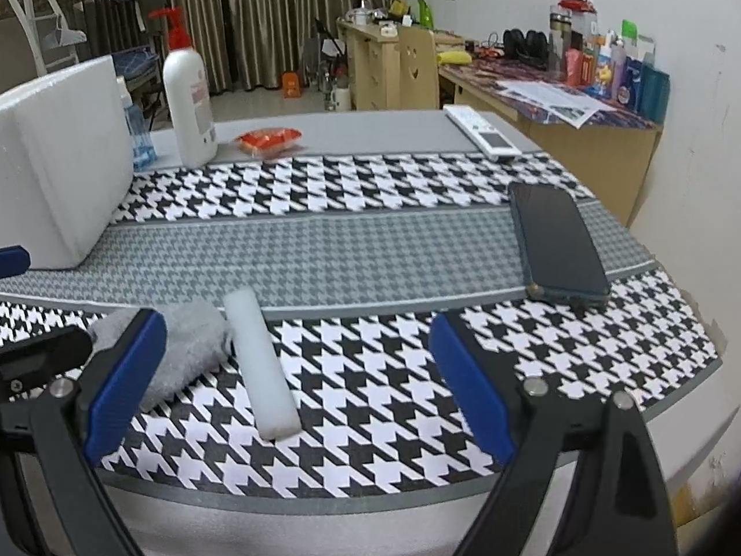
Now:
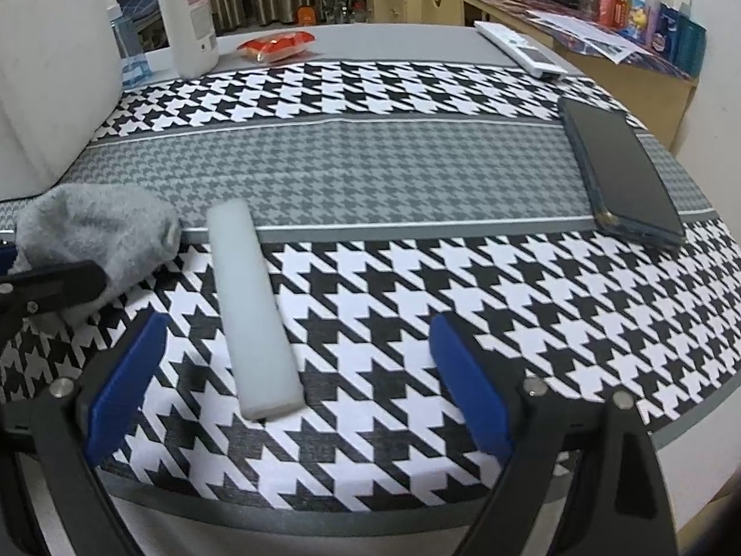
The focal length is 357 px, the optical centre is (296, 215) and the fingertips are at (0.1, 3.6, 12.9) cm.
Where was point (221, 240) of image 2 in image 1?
[236, 318]
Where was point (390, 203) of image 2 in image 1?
[360, 288]
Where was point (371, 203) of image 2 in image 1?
[346, 288]
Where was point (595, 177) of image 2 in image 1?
[527, 255]
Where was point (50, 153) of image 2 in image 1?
[80, 235]
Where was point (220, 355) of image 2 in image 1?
[240, 399]
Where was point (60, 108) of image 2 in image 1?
[88, 195]
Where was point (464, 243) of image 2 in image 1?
[414, 316]
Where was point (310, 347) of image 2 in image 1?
[303, 392]
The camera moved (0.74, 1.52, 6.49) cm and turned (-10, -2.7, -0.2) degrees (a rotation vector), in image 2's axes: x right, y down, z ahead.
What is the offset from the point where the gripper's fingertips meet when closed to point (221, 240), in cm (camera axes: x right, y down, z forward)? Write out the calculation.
In image 1: (236, 318)
Lens distortion: small
With the camera's turn undone = (236, 318) rotated by (10, 2.7, 0.2) degrees = (255, 252)
Shift in x = 255 - 221 = 34 px
Pixels from centre = 255 - 296 = -41 px
Depth = (focal length * move right - pixels from centre * move ahead) / shift = (357 * 0.74 - (-41) * 6.49) / 34 = (264.18 - (-266.09)) / 34 = 530.27 / 34 = 15.6 cm
Right of the camera: about -3.4 cm
Down from the camera: about 1.2 cm
Offset = (right, down, depth) - fingertips = (-3.4, 1.2, 15.6) - (0.1, 3.6, 12.9) = (-3.5, -2.4, 2.7) cm
Would closing now pinch that exact spot? no
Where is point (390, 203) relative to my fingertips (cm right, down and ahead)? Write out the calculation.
In image 1: (360, 288)
Lens distortion: too large to triangulate
Depth: about 18.1 cm
Right of the camera = (x - centre x) * depth / focal length = (390 - 296) * 18.1 / 357 = 4.8 cm
Down from the camera = (y - centre y) * depth / focal length = (203 - 215) * 18.1 / 357 = -0.6 cm
Offset = (right, down, depth) - fingertips = (4.8, -0.6, 18.1) - (0.1, 3.6, 12.9) = (4.7, -4.2, 5.2) cm
Would closing now pinch that exact spot? no
